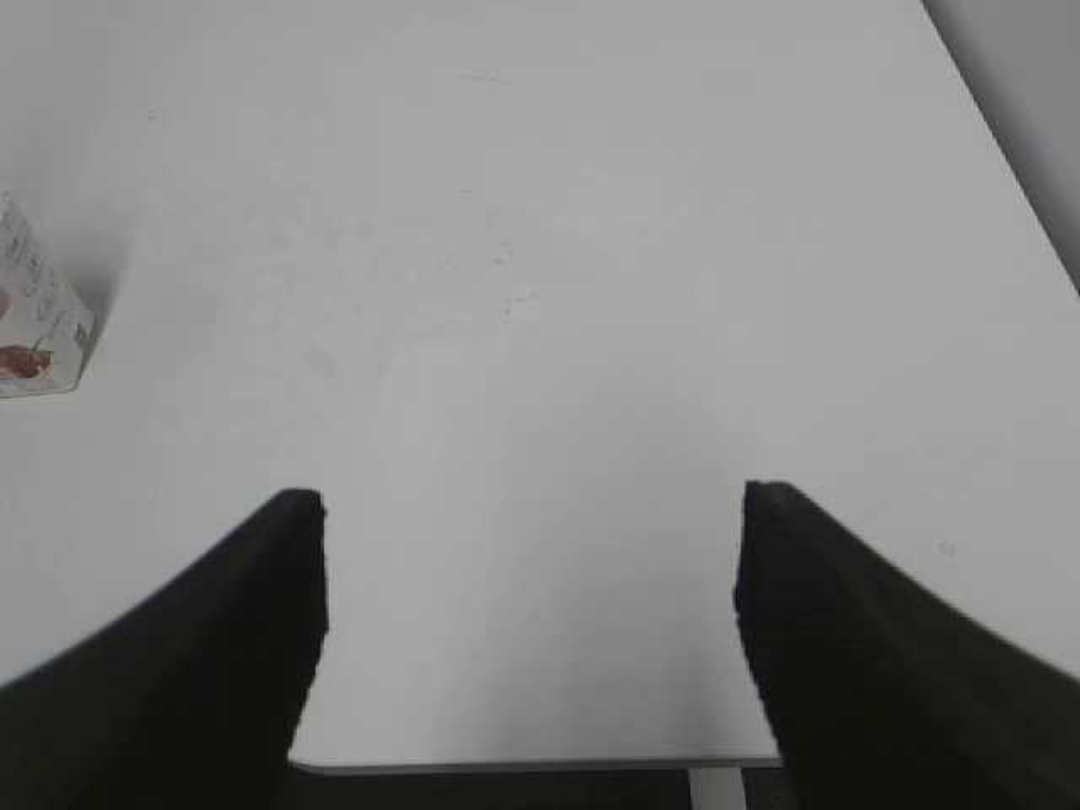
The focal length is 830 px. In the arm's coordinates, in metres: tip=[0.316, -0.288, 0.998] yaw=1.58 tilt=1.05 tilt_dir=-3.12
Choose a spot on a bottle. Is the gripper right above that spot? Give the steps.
Bottle: pixel (37, 323)
Where the gripper would land: (535, 802)
Offset right in the image ≈ -0.225 m
Offset up in the image ≈ 0.197 m
Image right, in the arm's axes = (cos(yaw), sin(yaw)) = (cos(1.58), sin(1.58)) = (-0.009, 1.000)
Image up, in the arm's axes = (-sin(yaw), cos(yaw)) = (-1.000, -0.009)
Move = offset right × image right + offset up × image up = -0.225 × (-0.009, 1.000) + 0.197 × (-1.000, -0.009) = (-0.195, -0.227) m
Goal = tip + move = (0.316, -0.288) + (-0.195, -0.227) = (0.121, -0.515) m
Length of the move = √((-0.195)² + (-0.227)²) = 0.299 m
Lined up (within 0.02 m)? 0.299 ≥ 0.02, so no
